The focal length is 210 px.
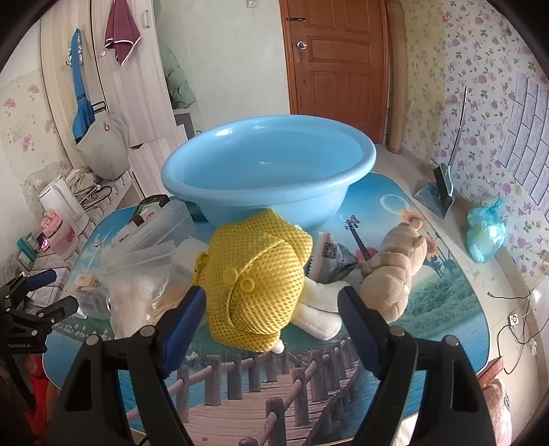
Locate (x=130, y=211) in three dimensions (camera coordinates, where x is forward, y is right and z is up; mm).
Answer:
(335, -270, 39)

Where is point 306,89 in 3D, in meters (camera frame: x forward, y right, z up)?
(1.304, 0.256, 1.062)

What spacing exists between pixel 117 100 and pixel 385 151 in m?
1.924

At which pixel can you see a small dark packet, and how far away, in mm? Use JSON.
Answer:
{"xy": [334, 257], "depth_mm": 164}

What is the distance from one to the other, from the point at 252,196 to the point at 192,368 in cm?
14.9

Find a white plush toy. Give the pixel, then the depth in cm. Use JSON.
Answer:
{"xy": [321, 314], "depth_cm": 14.3}

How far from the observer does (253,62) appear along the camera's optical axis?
3.684 ft

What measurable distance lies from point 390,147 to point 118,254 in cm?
195.3

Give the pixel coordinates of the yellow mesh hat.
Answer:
(255, 278)

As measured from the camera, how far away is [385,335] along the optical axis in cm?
6.6

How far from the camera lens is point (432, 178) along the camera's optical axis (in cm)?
119.1

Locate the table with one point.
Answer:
(446, 309)

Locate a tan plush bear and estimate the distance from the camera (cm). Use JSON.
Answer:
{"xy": [395, 267], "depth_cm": 14.6}

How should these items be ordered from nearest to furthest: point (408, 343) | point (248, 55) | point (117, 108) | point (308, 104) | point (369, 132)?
point (408, 343) → point (117, 108) → point (248, 55) → point (308, 104) → point (369, 132)

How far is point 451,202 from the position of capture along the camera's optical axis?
0.898 metres

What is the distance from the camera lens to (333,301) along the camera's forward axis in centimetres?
14.4

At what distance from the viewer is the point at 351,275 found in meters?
0.193

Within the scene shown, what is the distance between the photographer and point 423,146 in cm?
121.0

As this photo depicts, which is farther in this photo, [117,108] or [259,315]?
[117,108]

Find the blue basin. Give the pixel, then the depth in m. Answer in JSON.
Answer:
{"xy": [267, 164], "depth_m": 0.332}

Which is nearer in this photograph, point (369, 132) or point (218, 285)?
point (218, 285)

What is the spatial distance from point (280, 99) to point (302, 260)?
1566 mm

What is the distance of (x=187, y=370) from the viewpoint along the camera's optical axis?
139 mm
